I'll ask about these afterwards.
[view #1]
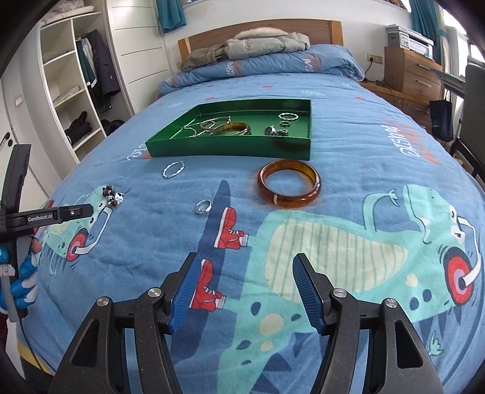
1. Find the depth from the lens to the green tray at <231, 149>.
10.6 in
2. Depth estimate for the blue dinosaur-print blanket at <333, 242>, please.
6.2 in
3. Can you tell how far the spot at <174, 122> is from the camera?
14.8 in
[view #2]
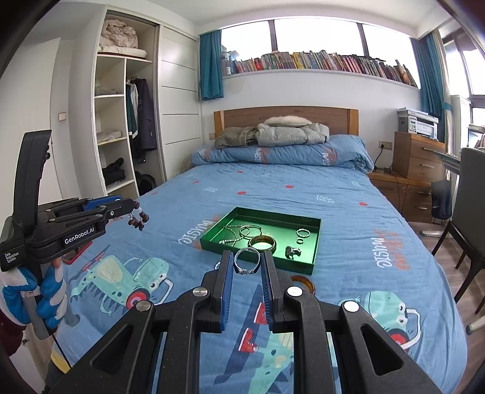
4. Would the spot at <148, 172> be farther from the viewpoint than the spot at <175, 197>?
yes
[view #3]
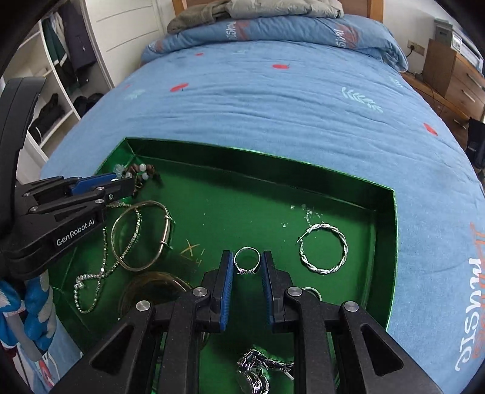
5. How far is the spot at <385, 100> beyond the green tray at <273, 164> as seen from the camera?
4.9 in
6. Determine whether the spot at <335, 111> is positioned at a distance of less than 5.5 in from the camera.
no
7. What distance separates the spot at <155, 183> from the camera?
7.3 in
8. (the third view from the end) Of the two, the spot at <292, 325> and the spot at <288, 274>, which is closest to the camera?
the spot at <292, 325>
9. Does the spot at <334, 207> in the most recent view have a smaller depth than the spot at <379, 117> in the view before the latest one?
yes
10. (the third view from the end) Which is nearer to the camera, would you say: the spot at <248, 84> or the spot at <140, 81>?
the spot at <248, 84>
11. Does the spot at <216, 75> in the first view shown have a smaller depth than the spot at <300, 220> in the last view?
no
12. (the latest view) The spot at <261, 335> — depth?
4.1 in
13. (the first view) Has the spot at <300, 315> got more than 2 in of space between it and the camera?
yes
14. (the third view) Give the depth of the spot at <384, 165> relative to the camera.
6.9 in
